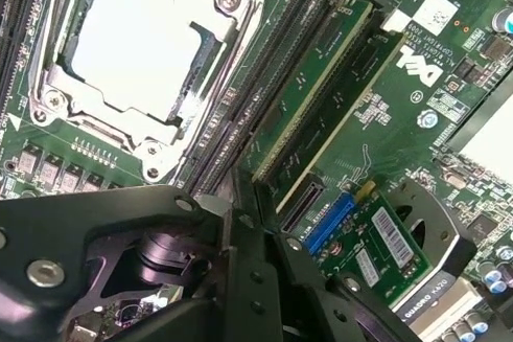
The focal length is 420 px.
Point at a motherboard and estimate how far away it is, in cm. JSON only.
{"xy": [354, 86], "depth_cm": 15.1}
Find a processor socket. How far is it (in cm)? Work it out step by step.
Pixel: (152, 40)
Edge pixels: (63, 5), (223, 88)
Size in pixels = √((223 - 63)² + (88 - 5)²) = 180 px
Physical size ≈ 7.0 cm
Depth = focal length · physical size / size in pixels = 420 · 7.0 / 180 = 16.3 cm
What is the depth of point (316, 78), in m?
0.15
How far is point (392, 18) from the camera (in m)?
0.14
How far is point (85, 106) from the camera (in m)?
0.18
